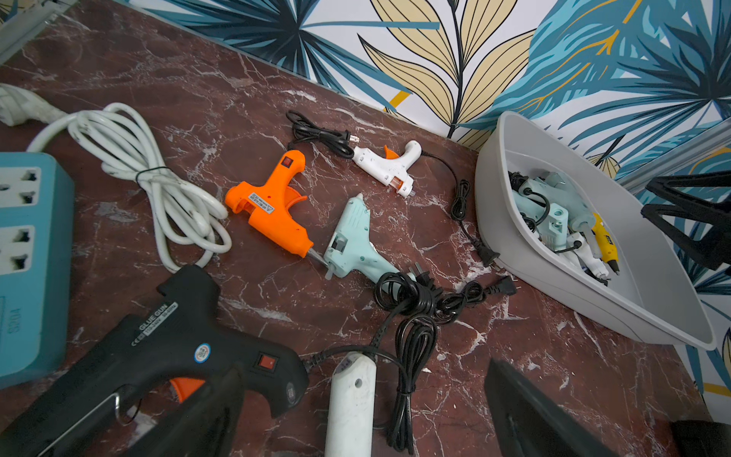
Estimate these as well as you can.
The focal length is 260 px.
<question>If a sideways scanning beam hits the black glue gun at (176, 343) after the small mint glue gun at (351, 253), is it travelling toward the right or left?</question>
<answer>left</answer>
<question>With image x growing to the right, if the target is the small mint glue gun at (351, 253) and the gripper is at the black glue gun at (176, 343), is the error (target x minus gripper x) positive or negative?</question>
<answer>positive</answer>
<question>Would `dist(the black glue gun at (176, 343)) > dist(the small mint glue gun at (351, 253))` evaluate to true, with dist measured from the camera?</question>
<answer>no</answer>
<question>Moving your eyes upward from the bottom of the picture, which do you hit first: the small mint glue gun at (351, 253) or the black glue gun at (176, 343)?</question>
<answer>the black glue gun</answer>
